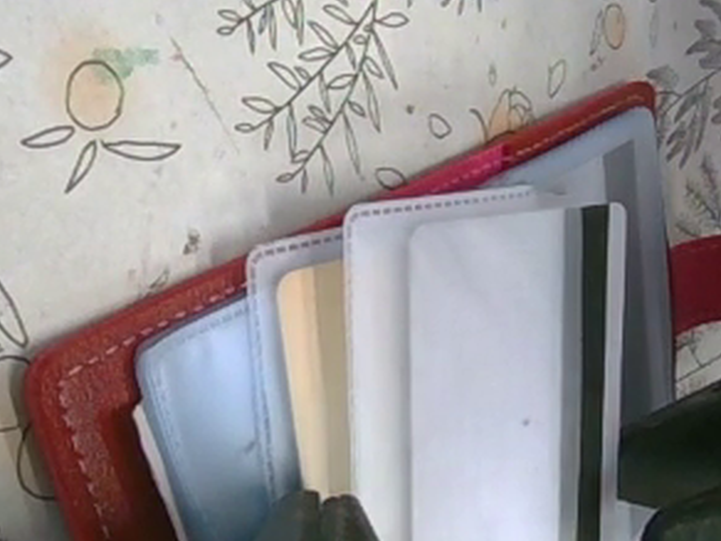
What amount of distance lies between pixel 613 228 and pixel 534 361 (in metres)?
0.030

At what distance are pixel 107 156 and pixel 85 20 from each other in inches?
0.62

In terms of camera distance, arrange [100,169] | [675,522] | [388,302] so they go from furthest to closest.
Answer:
[675,522] → [388,302] → [100,169]

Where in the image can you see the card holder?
(85,445)

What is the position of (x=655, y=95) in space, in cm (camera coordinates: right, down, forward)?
(6.6, -3.9, 24.3)

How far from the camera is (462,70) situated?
0.609 ft

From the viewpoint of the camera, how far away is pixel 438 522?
6.47 inches

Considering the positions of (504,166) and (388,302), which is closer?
(388,302)

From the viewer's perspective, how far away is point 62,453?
12.1 centimetres

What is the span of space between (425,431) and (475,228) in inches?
1.26

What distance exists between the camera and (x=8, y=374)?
120 millimetres

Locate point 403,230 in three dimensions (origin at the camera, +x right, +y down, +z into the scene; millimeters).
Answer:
(6, -5, 156)

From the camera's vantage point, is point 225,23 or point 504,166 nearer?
point 225,23

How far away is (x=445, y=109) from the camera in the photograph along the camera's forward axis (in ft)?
0.598

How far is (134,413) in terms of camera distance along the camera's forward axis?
12.9 centimetres

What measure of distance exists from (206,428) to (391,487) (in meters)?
0.035

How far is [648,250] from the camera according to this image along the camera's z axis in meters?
0.229

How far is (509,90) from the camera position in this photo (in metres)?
0.197
